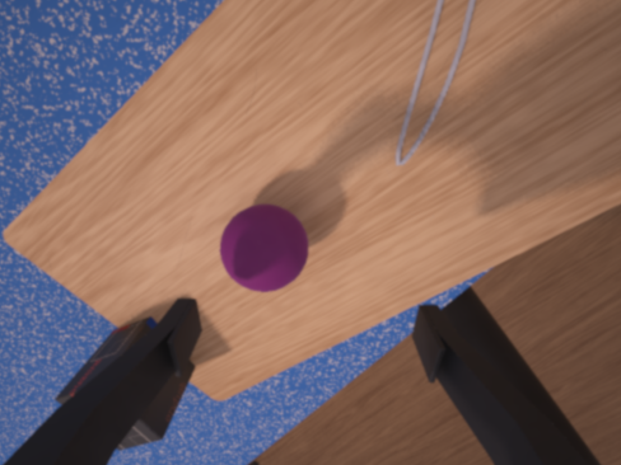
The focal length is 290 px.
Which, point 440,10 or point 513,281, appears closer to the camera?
point 440,10

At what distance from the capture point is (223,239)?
177 mm

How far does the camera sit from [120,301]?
0.256 meters

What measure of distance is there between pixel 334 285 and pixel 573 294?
4.420 ft

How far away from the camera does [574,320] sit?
1.189 metres

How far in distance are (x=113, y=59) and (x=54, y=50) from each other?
0.035 metres

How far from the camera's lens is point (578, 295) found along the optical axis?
1.133 metres

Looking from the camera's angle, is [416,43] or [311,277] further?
[311,277]

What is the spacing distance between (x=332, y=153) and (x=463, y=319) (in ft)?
1.746

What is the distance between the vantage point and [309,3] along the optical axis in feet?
0.513

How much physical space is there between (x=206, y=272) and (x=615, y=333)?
5.557 ft

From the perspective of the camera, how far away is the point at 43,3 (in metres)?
0.163

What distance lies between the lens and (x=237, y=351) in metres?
0.277

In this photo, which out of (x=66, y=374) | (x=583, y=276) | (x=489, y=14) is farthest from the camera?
(x=583, y=276)

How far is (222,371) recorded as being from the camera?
290 millimetres

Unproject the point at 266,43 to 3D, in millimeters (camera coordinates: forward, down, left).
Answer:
(166, -107, 25)

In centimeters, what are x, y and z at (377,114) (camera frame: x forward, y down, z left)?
(18.0, -7.2, -4.1)

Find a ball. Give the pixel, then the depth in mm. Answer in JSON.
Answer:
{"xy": [264, 248], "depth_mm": 164}
